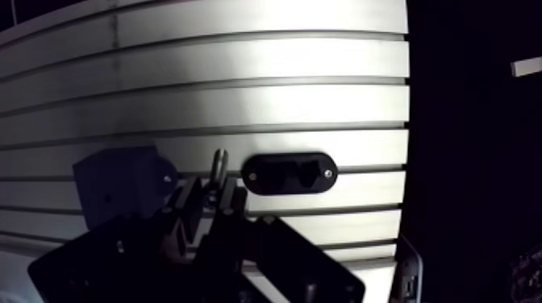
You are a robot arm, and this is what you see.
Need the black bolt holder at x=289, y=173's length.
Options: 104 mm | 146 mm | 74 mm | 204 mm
104 mm
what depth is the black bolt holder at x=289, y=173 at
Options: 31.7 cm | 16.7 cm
31.7 cm
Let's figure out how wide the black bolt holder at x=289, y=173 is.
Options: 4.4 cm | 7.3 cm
4.4 cm
